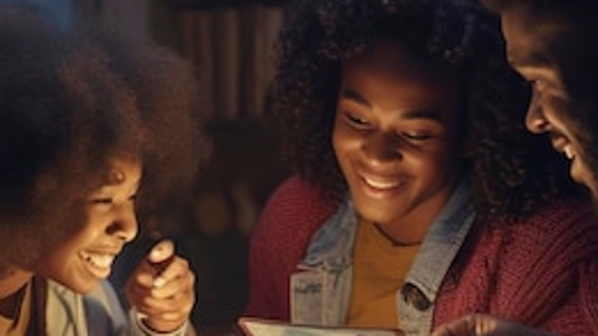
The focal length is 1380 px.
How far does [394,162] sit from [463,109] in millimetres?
158

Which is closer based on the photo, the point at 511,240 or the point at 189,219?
the point at 511,240

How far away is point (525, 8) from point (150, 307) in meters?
0.93

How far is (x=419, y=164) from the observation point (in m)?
2.16

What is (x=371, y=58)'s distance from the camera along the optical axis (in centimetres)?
222

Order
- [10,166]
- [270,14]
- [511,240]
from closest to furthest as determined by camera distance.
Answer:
1. [10,166]
2. [511,240]
3. [270,14]

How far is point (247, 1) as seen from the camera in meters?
4.85

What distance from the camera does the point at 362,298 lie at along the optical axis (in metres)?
2.38

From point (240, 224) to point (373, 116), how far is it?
9.06 ft

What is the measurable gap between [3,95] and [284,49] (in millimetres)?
756

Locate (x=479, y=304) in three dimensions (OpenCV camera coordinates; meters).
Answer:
(0.28, 0.21, 2.13)

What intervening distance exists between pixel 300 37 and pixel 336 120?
0.20 meters

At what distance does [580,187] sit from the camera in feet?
7.19

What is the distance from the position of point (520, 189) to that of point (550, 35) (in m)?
0.85

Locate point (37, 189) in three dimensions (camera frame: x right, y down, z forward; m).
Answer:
(-0.34, 0.03, 1.80)

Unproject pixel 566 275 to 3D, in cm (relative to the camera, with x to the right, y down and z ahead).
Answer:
(40, 16, 206)

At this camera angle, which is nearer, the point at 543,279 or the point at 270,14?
the point at 543,279

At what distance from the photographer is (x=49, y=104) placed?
1.80 m

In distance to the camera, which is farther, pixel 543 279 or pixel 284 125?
pixel 284 125

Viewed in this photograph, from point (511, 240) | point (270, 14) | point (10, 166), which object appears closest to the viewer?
point (10, 166)

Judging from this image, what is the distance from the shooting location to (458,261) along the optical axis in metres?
2.21

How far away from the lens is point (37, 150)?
1789 millimetres

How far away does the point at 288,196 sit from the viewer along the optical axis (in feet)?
8.47
